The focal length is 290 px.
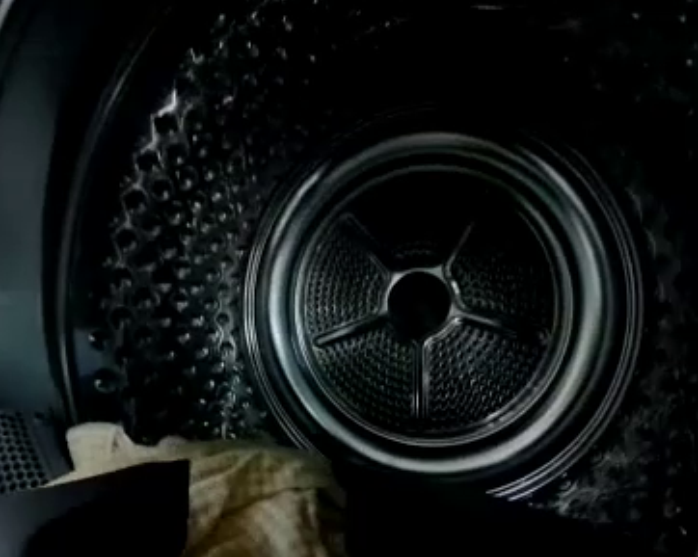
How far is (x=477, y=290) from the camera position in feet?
1.57

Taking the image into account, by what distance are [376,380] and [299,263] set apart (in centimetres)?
24.0

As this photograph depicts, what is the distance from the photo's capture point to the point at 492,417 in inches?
17.46

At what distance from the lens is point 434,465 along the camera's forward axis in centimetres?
43.2

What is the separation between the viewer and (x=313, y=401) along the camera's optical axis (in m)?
0.48

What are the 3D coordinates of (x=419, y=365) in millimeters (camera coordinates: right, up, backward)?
(122, -142, -490)

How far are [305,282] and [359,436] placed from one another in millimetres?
285

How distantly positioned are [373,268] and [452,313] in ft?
0.49

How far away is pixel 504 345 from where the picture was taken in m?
0.46

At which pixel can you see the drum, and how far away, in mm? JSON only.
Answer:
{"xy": [425, 303], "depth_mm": 499}

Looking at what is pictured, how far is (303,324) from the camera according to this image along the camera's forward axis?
19.63 inches

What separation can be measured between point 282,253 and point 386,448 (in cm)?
37.5

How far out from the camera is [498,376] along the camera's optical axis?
45.6 cm

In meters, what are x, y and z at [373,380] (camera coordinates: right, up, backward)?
(0.046, -0.173, -0.492)

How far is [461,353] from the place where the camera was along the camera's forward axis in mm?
477
